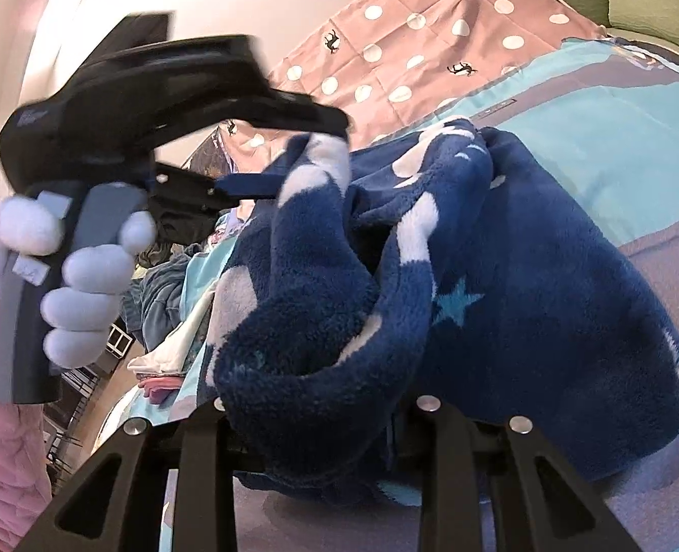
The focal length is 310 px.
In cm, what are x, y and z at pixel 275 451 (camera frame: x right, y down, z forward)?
(-1.6, 4.4, 6.9)

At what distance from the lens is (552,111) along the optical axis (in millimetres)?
274

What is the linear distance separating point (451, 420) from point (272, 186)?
171mm

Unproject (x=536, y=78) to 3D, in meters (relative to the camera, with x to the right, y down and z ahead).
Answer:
(0.415, -0.406, 0.457)

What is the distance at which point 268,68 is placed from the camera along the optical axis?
3.724 ft

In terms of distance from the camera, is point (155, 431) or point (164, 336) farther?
point (164, 336)

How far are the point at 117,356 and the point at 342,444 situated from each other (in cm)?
462.9

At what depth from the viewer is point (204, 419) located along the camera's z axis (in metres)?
0.073

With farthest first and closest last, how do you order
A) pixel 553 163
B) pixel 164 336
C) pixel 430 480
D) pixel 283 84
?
1. pixel 283 84
2. pixel 164 336
3. pixel 553 163
4. pixel 430 480

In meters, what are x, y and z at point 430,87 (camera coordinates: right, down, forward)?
(0.253, -0.514, 0.724)

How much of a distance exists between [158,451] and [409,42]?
116.3 cm

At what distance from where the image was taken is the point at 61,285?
0.088m

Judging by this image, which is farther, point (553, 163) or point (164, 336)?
point (164, 336)

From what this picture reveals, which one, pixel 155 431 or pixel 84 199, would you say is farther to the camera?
pixel 84 199

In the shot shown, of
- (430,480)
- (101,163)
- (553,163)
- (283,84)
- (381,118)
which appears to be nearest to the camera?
(430,480)

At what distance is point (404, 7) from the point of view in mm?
785

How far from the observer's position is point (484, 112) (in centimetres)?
38.5

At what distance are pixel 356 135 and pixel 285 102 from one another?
764mm

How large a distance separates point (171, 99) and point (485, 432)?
0.148 metres

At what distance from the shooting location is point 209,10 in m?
0.966

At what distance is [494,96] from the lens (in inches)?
22.35

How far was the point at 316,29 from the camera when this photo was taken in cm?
96.5

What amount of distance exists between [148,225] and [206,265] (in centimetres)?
96.1
